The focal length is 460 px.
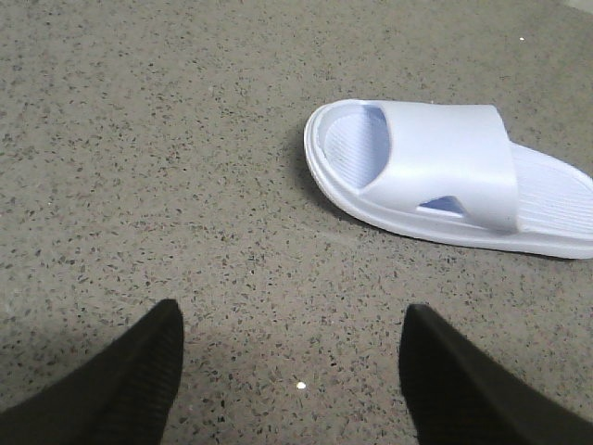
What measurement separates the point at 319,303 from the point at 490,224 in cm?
11.8

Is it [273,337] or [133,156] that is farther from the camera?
[133,156]

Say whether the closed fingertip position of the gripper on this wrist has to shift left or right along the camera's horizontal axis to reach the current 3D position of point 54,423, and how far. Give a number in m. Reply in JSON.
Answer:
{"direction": "left", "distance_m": 0.033}

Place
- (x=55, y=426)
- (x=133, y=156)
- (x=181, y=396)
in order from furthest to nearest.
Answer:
(x=133, y=156) → (x=181, y=396) → (x=55, y=426)

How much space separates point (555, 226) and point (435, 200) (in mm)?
92

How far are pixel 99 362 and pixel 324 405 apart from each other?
16.7 centimetres

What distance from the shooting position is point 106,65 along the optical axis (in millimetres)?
290

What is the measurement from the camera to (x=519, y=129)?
0.41 m

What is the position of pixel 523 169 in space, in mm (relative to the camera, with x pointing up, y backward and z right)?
(24, -312, 154)

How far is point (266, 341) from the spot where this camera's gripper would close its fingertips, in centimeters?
12.1

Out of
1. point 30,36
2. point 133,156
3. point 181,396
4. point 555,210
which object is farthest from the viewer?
point 555,210

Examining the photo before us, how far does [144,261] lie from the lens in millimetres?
232

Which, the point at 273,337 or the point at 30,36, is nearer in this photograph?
the point at 273,337

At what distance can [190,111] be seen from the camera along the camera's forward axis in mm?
293

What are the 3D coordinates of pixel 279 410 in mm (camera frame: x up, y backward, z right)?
(-97, -216, -8)

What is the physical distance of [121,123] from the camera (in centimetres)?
27.1

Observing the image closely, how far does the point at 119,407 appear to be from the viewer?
0.07 meters

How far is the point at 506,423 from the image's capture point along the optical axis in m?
0.07

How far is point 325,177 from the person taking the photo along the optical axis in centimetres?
26.5

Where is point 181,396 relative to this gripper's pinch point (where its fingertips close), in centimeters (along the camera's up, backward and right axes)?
(-5.3, -8.9, -5.1)

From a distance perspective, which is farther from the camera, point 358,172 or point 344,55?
point 344,55

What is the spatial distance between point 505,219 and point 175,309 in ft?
0.75

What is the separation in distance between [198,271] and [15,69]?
160 mm

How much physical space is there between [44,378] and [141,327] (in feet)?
0.43

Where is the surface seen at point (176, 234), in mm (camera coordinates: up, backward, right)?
(-16, -245, -65)

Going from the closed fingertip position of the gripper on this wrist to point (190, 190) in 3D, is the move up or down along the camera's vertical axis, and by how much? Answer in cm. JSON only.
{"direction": "up", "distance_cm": 4.1}

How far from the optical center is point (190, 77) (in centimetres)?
30.8
